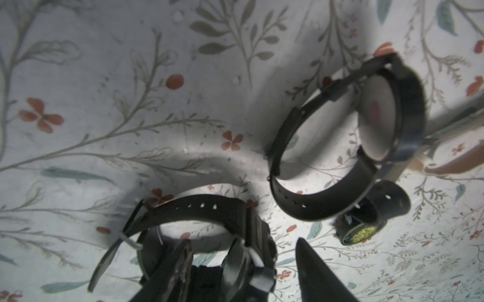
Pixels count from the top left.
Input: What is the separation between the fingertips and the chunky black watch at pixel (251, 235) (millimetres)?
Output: 15 mm from the fingertips.
